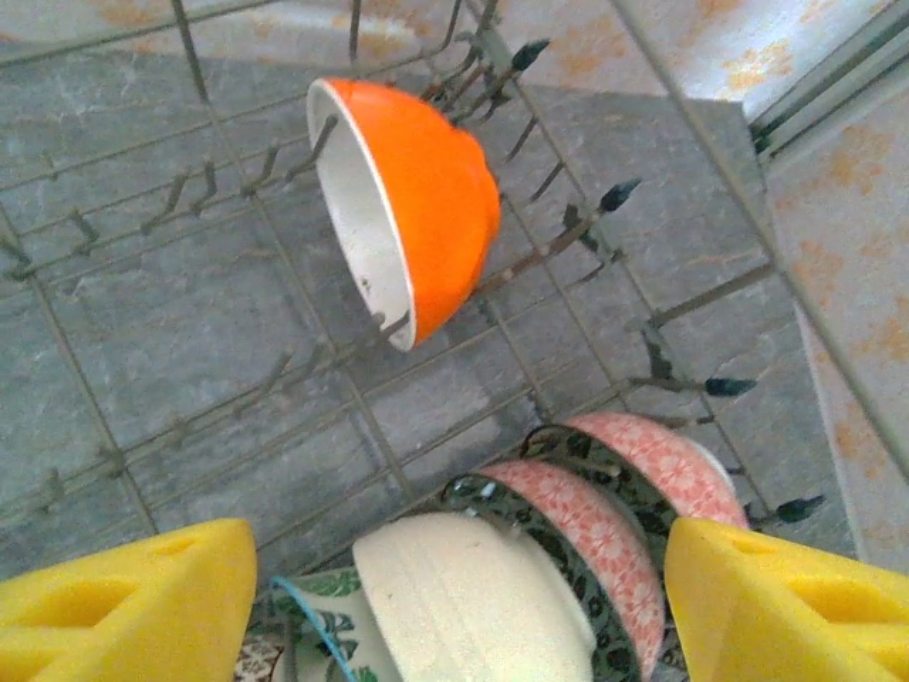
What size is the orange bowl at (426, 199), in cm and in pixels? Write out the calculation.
Actual size ≈ 9.5 cm
Edges: (367, 82), (455, 312)
Size in pixels = √((455 − 367)² + (312 − 82)²) = 246 px
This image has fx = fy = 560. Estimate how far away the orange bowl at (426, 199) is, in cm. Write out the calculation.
Distance from the camera = focal length × actual size / size in pixels = 560 × 9.5 / 246 = 21.6 cm
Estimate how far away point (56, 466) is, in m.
0.274
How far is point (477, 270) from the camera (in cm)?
23.0
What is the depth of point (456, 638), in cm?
17.3
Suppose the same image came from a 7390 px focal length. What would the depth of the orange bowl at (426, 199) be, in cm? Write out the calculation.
Distance from the camera = focal length × actual size / size in pixels = 7390 × 9.5 / 246 = 285.4 cm
